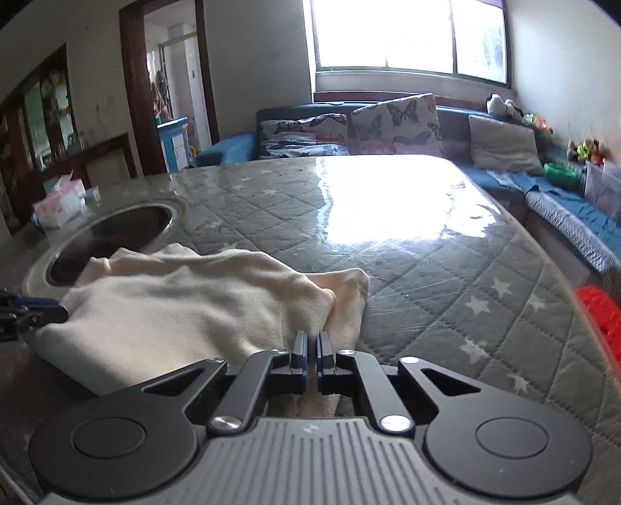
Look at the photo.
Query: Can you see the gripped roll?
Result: No.
Query: At which pixel can you see a cream garment, and how far away, in cm? Don't guess: give "unknown" if it isn't shown.
Result: [174, 303], 19.3 cm
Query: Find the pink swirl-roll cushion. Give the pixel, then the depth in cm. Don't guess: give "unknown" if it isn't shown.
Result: unknown
